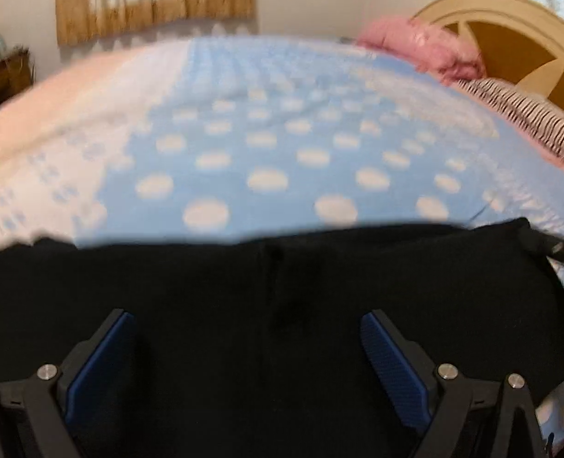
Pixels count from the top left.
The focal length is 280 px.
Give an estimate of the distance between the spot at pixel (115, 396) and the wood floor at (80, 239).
Not found.
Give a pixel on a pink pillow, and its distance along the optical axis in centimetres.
(421, 44), 86 centimeters
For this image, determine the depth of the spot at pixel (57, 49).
137 centimeters.
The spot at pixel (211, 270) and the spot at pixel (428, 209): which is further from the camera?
The spot at pixel (428, 209).
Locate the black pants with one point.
(246, 297)
